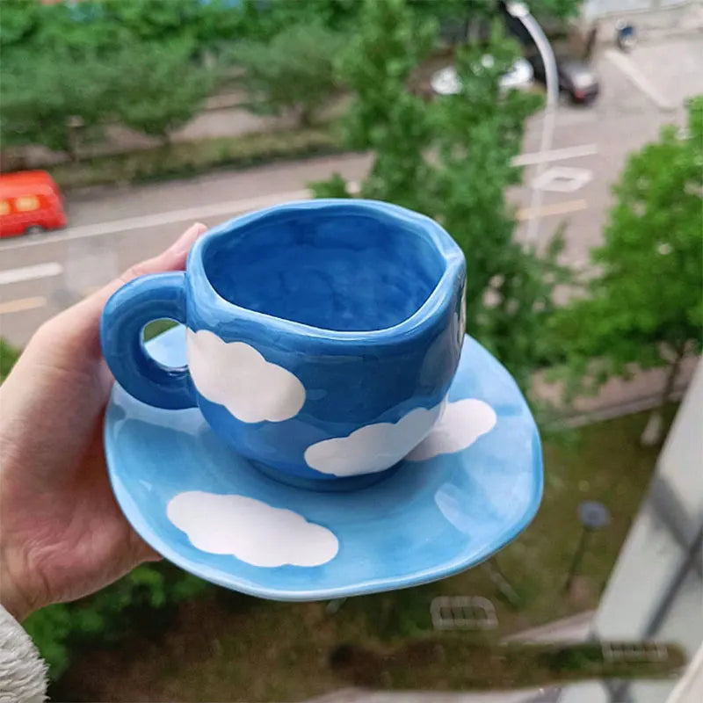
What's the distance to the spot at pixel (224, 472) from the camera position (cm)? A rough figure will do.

approximately 42 centimeters

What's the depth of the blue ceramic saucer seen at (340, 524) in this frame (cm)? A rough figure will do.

approximately 40 centimeters

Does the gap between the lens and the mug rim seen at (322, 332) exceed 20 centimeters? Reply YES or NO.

YES

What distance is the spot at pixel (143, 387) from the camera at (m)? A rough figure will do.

approximately 0.42 meters

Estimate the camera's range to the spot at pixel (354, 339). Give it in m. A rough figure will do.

approximately 0.37 meters

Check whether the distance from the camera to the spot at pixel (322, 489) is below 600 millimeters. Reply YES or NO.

YES

